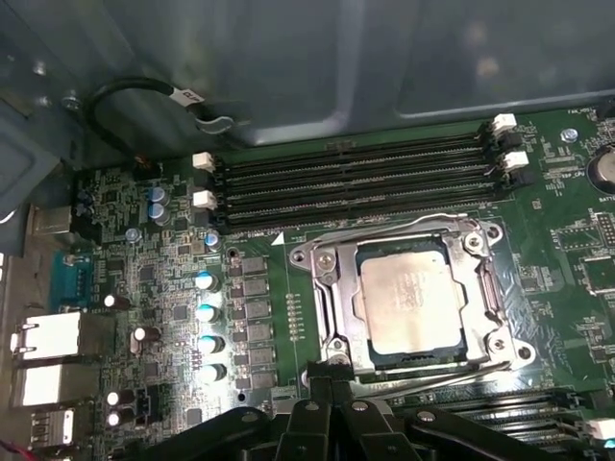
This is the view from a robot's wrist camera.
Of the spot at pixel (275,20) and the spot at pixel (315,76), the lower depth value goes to the spot at pixel (275,20).
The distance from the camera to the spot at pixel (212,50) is 15 centimeters.
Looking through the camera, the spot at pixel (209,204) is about 18 centimeters away.
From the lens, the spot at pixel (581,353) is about 17 centimeters away.
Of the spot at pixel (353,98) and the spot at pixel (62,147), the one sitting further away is the spot at pixel (353,98).
